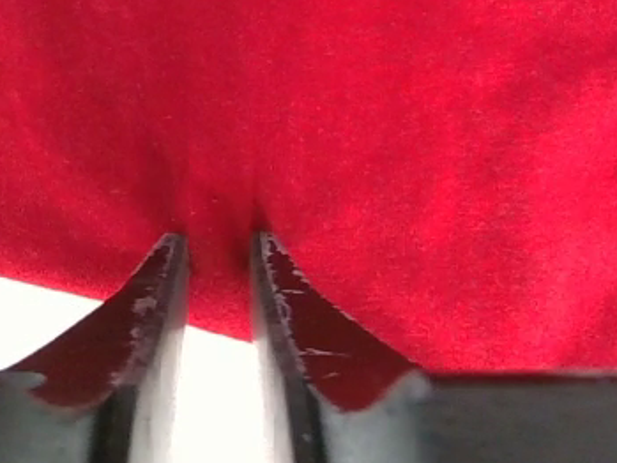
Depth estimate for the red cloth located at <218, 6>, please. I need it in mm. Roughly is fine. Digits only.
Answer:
125
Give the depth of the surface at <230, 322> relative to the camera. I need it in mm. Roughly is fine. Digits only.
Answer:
158
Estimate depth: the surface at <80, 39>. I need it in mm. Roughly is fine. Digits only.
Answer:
126
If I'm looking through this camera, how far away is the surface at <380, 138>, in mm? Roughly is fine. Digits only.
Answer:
139
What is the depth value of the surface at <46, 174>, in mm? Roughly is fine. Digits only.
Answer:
138
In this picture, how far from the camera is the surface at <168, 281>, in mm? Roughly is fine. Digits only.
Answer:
115
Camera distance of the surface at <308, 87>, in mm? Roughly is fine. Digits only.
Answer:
133
